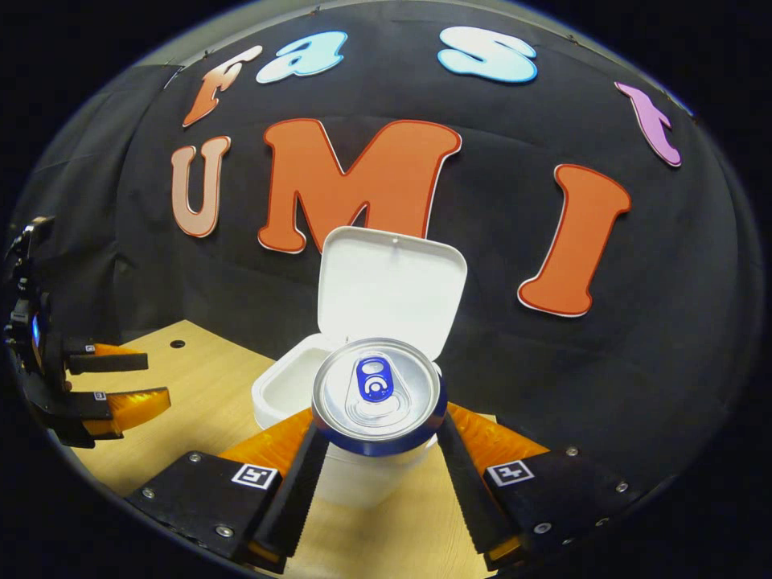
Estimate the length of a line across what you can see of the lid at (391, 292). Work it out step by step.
Real span: about 19.0 cm
Edge pixels: (319, 279), (457, 304)
Span in the image = sqrt((457 - 319)^2 + (304 - 279)^2) = 140 px
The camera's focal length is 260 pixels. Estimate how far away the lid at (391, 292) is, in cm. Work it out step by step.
Distance = focal length * real span / span in the image = 260 * 19.0 / 140 = 35.3 cm
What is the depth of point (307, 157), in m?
0.37
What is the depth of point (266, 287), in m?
0.54
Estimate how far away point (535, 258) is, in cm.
35.3
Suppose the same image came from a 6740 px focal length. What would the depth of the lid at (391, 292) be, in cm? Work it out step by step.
Distance = focal length * real span / span in the image = 6740 * 19.0 / 140 = 914.7 cm
